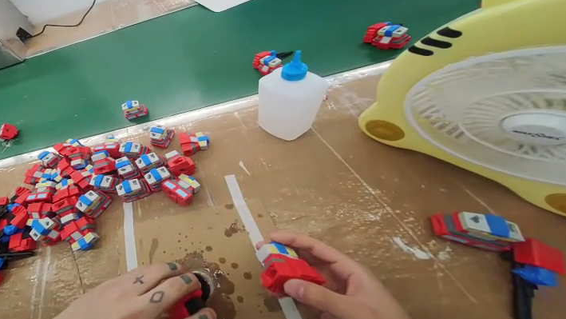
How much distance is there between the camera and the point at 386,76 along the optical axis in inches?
14.15

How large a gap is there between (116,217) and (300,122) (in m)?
0.345

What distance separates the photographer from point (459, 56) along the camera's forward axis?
1.006ft

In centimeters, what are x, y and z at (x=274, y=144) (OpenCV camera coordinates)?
(-1.1, -3.0, 46.1)

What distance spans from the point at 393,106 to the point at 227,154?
22.9 cm

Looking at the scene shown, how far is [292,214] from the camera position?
411 mm

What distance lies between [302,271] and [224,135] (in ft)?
0.850

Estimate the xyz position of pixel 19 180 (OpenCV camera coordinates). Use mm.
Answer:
(-498, 86, 370)

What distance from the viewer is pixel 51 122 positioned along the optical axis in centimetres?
47.9

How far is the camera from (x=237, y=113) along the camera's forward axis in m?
0.487

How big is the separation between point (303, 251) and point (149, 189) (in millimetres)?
217

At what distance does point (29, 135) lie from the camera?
424 mm

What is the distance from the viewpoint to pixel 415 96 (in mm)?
368

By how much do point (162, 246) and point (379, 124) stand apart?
1.217 feet

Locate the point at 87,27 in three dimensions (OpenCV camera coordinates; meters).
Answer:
(-0.708, -0.680, 0.694)

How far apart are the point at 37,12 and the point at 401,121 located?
4.612 feet

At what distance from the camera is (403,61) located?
1.086ft

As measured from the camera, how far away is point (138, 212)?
14.93 inches
